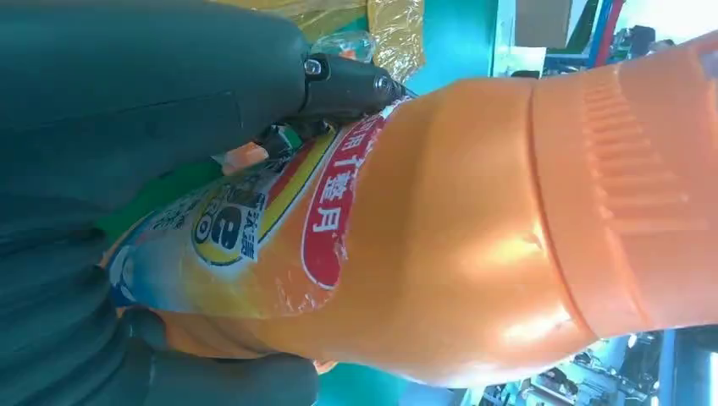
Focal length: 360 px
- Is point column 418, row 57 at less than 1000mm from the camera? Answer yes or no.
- Yes
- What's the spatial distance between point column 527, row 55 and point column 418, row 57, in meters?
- 0.624m
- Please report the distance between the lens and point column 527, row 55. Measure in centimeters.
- 97.6cm
